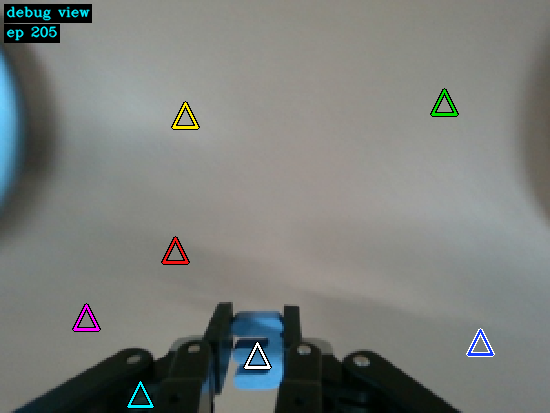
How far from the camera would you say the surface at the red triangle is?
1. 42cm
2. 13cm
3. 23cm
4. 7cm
3
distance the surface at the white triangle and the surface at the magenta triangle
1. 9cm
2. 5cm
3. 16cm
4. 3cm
3
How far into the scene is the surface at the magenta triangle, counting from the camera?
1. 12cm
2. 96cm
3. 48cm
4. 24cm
4
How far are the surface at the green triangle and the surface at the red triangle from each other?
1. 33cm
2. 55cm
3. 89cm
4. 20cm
4
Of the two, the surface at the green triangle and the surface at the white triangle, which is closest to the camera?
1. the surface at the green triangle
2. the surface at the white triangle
2
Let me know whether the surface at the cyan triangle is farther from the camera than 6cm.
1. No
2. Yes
2
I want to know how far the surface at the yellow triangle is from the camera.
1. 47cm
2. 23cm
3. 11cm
2
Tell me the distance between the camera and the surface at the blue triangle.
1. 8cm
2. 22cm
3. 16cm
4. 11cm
2
